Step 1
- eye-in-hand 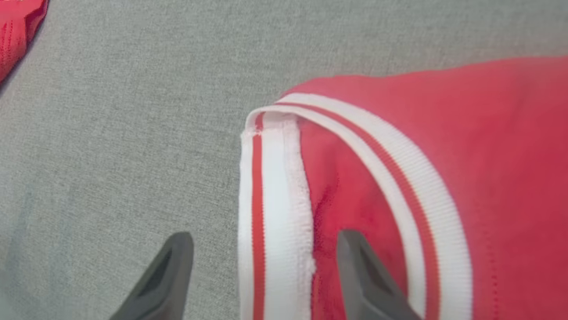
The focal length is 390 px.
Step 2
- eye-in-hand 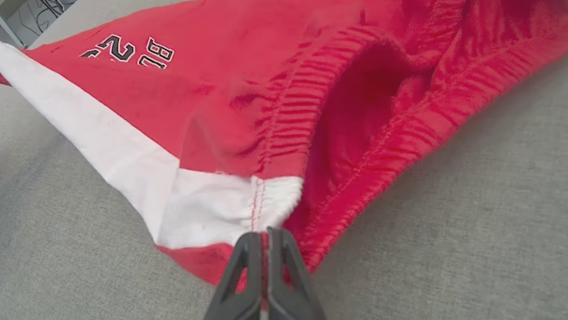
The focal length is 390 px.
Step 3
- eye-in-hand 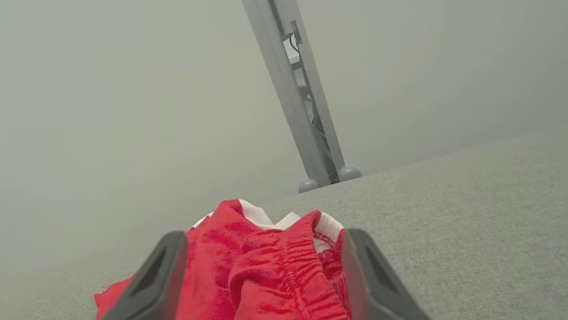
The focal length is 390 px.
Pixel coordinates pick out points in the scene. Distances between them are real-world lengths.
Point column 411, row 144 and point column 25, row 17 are 69.7cm apart.
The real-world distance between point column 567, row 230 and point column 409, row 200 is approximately 11.1cm.
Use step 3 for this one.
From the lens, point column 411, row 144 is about 68.6cm away.
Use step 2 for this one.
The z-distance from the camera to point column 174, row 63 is 24.5cm.
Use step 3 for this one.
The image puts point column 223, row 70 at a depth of 65.0cm.
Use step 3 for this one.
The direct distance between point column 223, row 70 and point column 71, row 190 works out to 44.1cm.
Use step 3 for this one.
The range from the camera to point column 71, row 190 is 80.0cm.
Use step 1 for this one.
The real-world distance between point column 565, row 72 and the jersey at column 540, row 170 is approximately 2.9cm.
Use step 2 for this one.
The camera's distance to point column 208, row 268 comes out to 13.5cm.
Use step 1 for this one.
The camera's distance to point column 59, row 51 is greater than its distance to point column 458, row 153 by 17.8cm.
